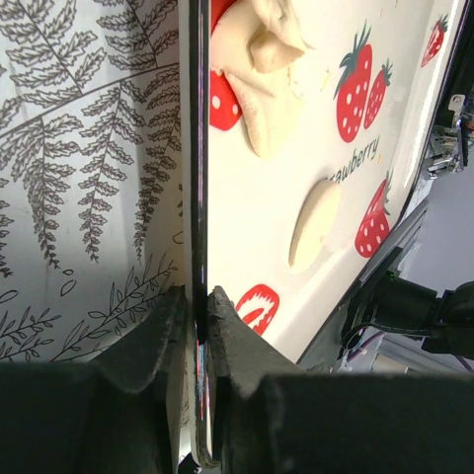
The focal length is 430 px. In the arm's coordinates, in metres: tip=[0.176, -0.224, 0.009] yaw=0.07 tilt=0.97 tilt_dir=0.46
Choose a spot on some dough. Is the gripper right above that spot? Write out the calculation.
Dough: at (315, 222)
Where the gripper would land: (182, 289)
Error right in the picture: about 0.104 m
Error up in the picture: about -0.016 m, ignoring height (the point only appears above the landing spot because of the viewpoint)
Picture right, in the arm's axes = (cos(yaw), sin(yaw)) = (cos(0.07), sin(0.07)) = (0.998, 0.070)
Picture up, in the arm's axes = (-sin(yaw), cos(yaw)) = (-0.070, 0.998)
Move = error right * picture right + error up * picture up = 0.104 * (0.998, 0.070) + (-0.016) * (-0.070, 0.998) = (0.105, -0.009) m
Goal = tip + move = (0.176, -0.224) + (0.105, -0.009) = (0.281, -0.233) m
Distance to move = sqrt(0.105^2 + (-0.009)^2) = 0.105 m
Lined up (within 0.02 m)? 0.105 >= 0.02, so no
